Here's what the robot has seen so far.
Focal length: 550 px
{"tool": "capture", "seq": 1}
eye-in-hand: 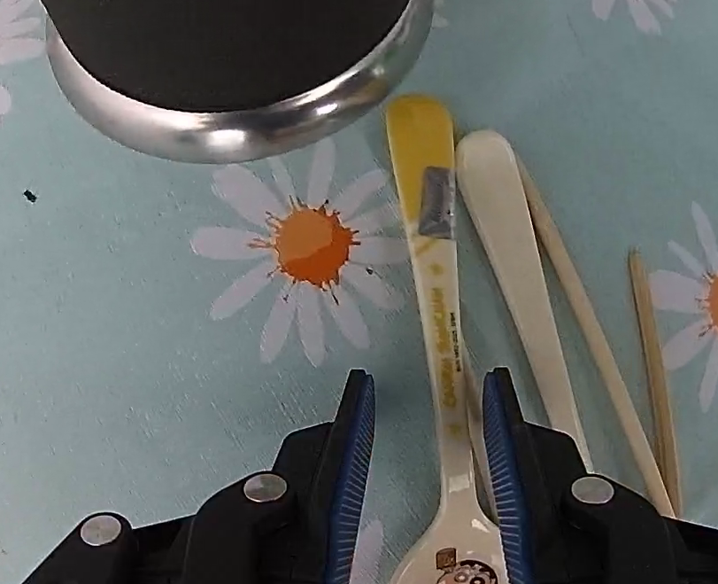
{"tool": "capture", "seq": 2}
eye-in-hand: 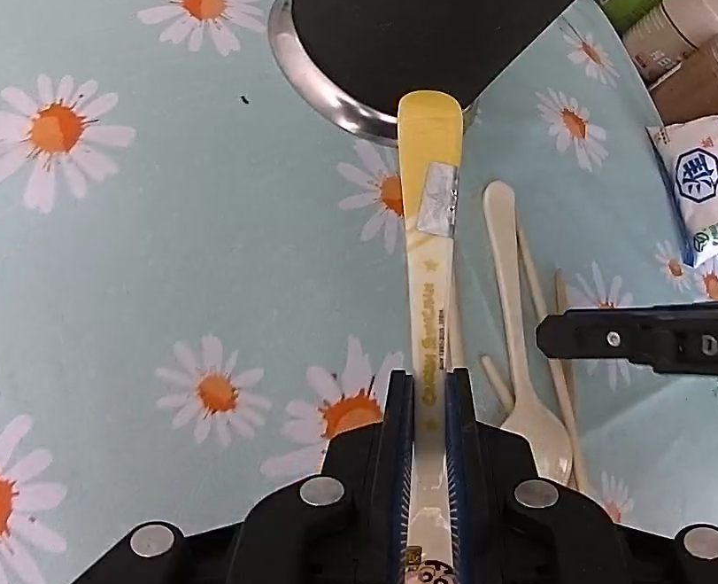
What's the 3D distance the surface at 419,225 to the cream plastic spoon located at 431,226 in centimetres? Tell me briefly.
roughly 0.3 cm
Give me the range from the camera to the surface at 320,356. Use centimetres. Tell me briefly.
Maybe 19.9 cm.
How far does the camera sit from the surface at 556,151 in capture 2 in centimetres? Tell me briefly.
That's 29.9 cm.
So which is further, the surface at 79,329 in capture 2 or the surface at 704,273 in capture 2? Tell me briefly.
The surface at 704,273 in capture 2 is more distant.
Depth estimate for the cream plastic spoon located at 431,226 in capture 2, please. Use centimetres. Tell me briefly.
It's 12.6 cm away.
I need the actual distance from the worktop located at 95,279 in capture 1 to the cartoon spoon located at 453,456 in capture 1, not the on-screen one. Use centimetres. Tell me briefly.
About 10.0 cm apart.
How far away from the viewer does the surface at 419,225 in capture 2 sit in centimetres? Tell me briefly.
Estimated at 12.6 cm.
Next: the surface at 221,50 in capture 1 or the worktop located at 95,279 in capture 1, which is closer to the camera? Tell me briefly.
That's the surface at 221,50 in capture 1.
